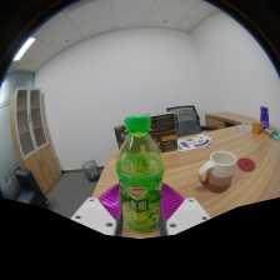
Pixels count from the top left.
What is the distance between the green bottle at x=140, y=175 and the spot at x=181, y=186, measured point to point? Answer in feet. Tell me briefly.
About 0.7 feet apart.
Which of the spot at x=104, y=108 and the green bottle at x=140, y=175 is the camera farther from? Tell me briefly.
The spot at x=104, y=108 is the farther one.
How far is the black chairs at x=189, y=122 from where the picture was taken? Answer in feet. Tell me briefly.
Depth: 3.9 feet.
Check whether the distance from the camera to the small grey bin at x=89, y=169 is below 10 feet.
yes
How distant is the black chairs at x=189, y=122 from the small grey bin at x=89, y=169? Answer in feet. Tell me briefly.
That's roughly 5.1 feet.
